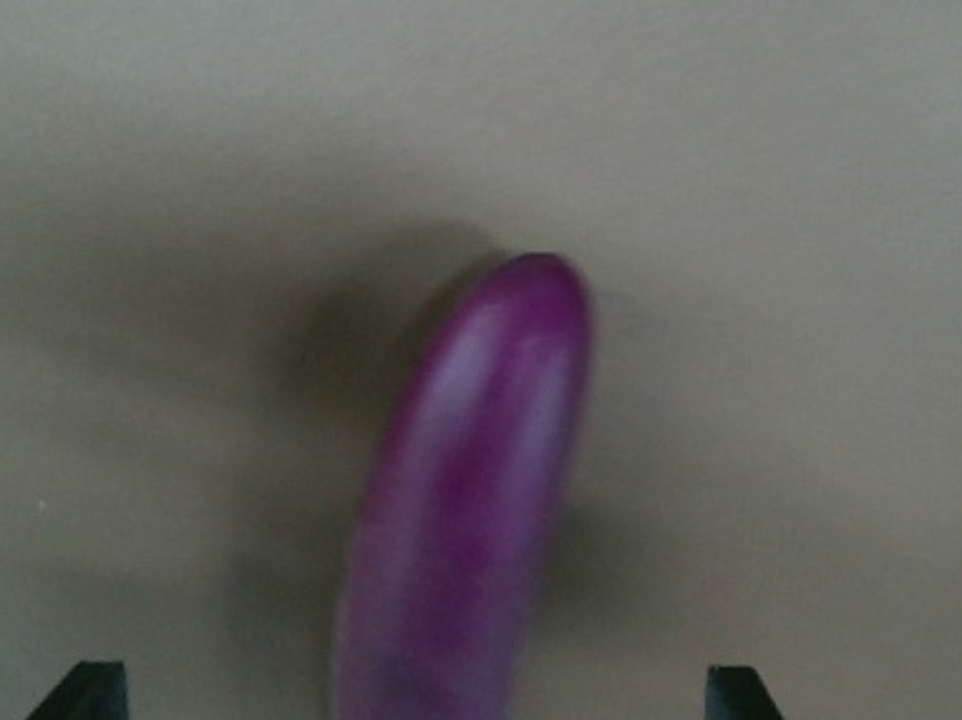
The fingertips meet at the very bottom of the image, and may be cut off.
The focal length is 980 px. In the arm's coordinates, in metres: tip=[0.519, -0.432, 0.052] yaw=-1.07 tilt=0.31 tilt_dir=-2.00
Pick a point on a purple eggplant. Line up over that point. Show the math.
Purple eggplant: at (464, 489)
Going straight down, the gripper lands at: (401, 594)
Error right in the picture ≈ 0.013 m
Error up in the picture ≈ 0.021 m
Picture right, in the arm's axes = (cos(yaw), sin(yaw)) = (cos(-1.07), sin(-1.07)) = (0.480, -0.877)
Picture up, in the arm's axes = (-sin(yaw), cos(yaw)) = (0.877, 0.480)
Move = error right × picture right + error up × picture up = 0.013 × (0.480, -0.877) + 0.021 × (0.877, 0.480) = (0.025, -0.001) m
New position = tip + move = (0.519, -0.432) + (0.025, -0.001) = (0.544, -0.433) m
Distance to move = √(0.025² + (-0.001)²) = 0.025 m
Lined up already (within 0.02 m)? 0.025 ≥ 0.02, so no
